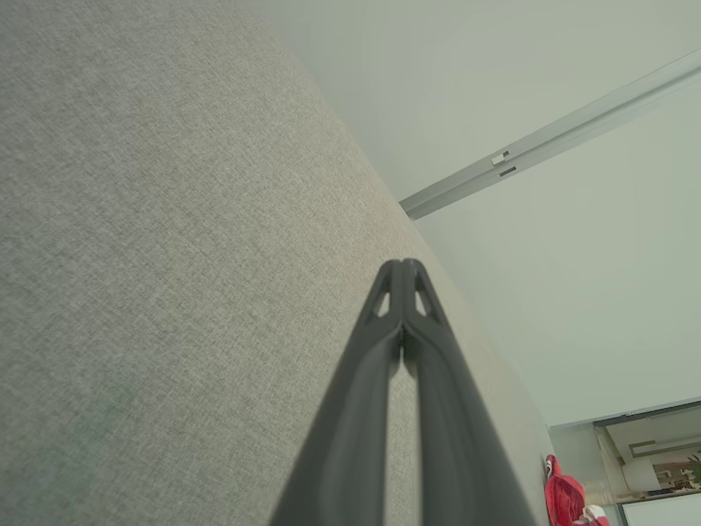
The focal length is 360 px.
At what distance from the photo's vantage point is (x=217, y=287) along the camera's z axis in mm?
196

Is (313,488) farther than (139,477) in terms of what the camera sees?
No

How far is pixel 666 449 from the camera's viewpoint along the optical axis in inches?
128.31

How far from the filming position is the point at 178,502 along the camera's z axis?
154mm

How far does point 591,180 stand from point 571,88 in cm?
20.5

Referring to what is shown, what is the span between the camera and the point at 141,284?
16.9cm

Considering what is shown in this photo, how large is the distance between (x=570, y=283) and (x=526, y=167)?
350 mm

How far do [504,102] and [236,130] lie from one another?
576mm

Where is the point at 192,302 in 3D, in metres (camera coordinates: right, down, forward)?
(-0.077, 0.019, 0.184)

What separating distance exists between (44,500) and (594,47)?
809 mm

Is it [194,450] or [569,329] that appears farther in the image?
[569,329]

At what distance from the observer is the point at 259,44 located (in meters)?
0.32

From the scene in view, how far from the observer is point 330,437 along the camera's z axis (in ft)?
0.19

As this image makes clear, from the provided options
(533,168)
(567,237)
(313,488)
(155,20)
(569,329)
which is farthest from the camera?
(569,329)

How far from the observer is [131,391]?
153 mm

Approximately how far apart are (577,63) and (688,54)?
0.599 feet

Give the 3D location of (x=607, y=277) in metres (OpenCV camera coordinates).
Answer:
(0.641, 0.037, 0.819)

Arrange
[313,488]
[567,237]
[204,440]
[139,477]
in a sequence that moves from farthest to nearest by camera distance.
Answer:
[567,237]
[204,440]
[139,477]
[313,488]

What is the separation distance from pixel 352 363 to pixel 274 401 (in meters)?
0.15

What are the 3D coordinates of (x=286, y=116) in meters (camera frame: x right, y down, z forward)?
(-0.054, -0.126, 0.309)

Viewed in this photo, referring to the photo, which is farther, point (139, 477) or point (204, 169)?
point (204, 169)

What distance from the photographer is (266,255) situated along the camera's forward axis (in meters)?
0.23

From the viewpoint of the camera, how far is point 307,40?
65.6 centimetres
